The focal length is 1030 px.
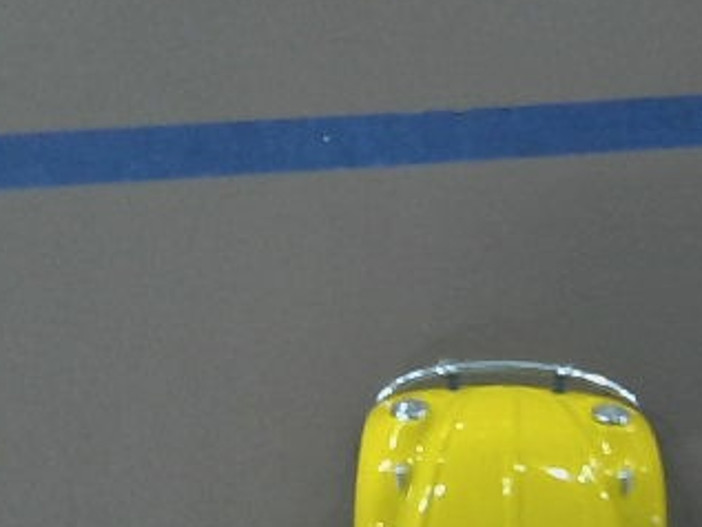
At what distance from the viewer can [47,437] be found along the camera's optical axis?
17.7cm

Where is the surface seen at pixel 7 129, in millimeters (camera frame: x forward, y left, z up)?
(186, 60, 24)

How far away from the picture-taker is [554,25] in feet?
0.63

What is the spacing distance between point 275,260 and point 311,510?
0.142 ft

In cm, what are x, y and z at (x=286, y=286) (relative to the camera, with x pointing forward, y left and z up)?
(18.2, 1.1, -0.4)

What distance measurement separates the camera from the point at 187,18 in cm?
19.0

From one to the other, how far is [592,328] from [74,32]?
0.354 ft

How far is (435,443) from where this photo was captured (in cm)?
14.6

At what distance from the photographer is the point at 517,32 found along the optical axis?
191 mm

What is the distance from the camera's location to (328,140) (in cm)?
18.7

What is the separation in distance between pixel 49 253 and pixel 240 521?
5.6 centimetres

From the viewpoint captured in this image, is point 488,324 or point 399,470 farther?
point 488,324

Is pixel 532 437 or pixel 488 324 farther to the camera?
pixel 488 324

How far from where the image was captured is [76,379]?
0.18 m

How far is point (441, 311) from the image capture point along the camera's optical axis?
0.18 meters

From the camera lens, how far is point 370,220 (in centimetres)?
18.4

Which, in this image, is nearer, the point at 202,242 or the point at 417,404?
the point at 417,404

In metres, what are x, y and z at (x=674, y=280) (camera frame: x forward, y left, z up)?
(0.183, -0.059, -0.003)

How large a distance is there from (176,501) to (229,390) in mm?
20
